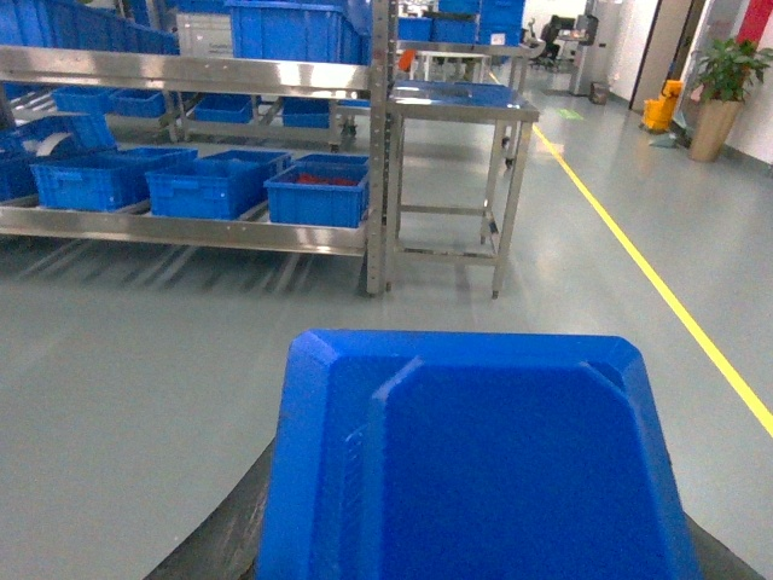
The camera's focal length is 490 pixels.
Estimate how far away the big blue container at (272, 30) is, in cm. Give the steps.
Actual size ≈ 33.6 cm
Edge pixels: (232, 28), (343, 34)
Size in pixels = sqrt((343 - 232)^2 + (34 - 28)^2) = 111 px
Distance = focal length * actual size / size in pixels = 490 * 33.6 / 111 = 148.3 cm
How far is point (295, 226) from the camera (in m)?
1.79
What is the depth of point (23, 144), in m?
2.22
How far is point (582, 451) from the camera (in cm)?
6.3
